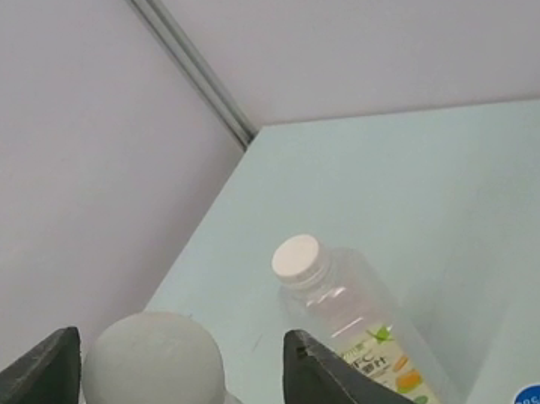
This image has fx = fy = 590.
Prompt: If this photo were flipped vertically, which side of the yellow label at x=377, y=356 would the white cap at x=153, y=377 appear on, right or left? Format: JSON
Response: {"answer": "left"}

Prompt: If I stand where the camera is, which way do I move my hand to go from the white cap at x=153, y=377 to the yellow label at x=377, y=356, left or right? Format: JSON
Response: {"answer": "right"}

